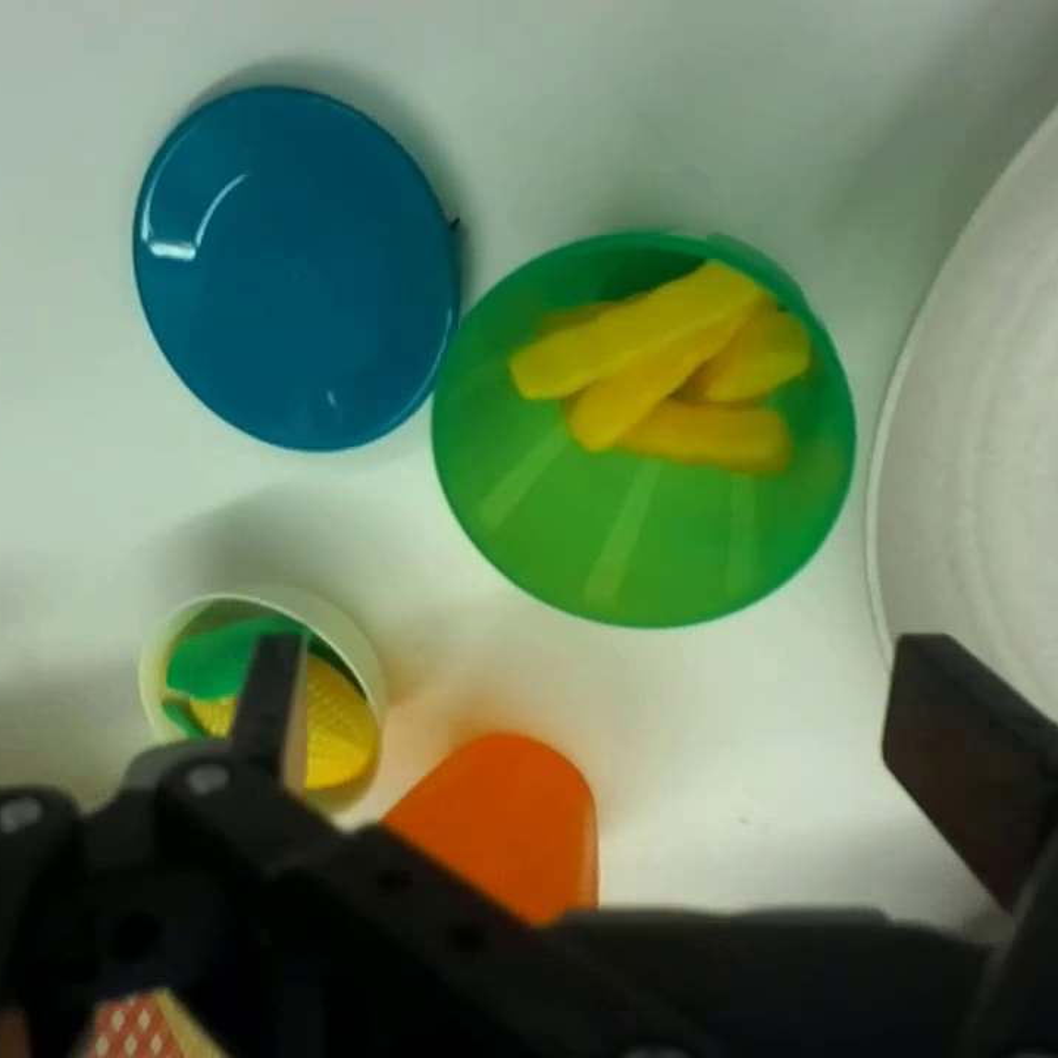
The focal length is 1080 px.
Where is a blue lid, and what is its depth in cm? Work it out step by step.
Position in the image: (296, 266)
Endpoints: (202, 104), (389, 430)
Apparent size = √((389 - 202)² + (430 - 104)²) = 376 px
Physical size ≈ 9.5 cm
Distance = focal length · physical size / apparent size = 1080 · 9.5 / 376 = 27.3 cm
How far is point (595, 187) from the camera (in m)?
0.251
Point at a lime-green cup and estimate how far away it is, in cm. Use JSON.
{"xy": [642, 531], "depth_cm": 22.8}
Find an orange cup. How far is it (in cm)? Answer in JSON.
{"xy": [517, 822], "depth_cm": 28.1}
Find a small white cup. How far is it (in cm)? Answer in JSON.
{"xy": [157, 663], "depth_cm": 32.2}
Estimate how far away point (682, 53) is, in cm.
23.2
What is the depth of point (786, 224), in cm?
24.0
